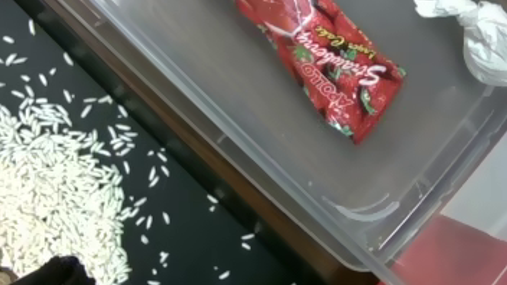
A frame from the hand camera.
finger-to-white tissue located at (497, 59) gap (m): 0.21
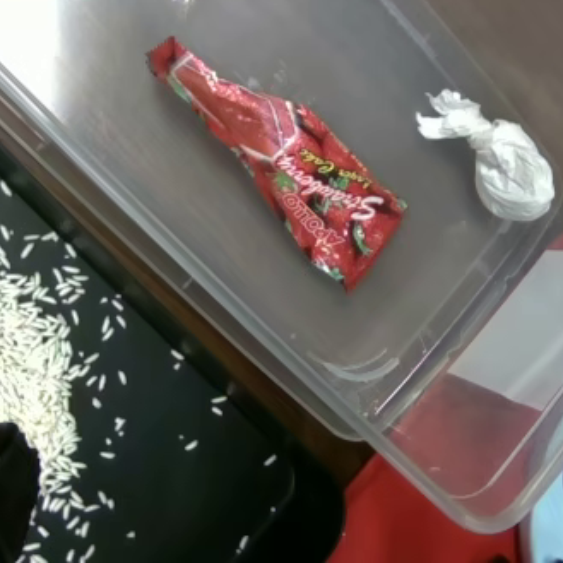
finger-to-shallow black rectangular tray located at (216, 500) gap (m): 0.18
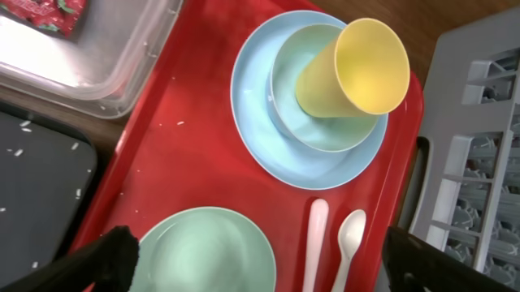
finger-to-light-blue plate located at (309, 169) gap (m): 0.20
